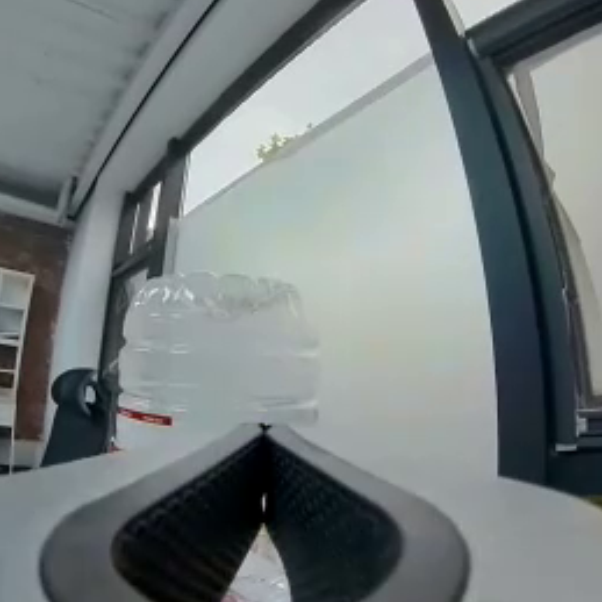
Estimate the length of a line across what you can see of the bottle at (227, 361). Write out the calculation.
True size ≈ 21.7 cm
Edge pixels: (119, 361), (317, 361)
Apparent size = 317 − 119 = 198 px
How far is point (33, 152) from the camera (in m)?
2.642
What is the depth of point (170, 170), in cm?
208.2
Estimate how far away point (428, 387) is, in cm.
68.1
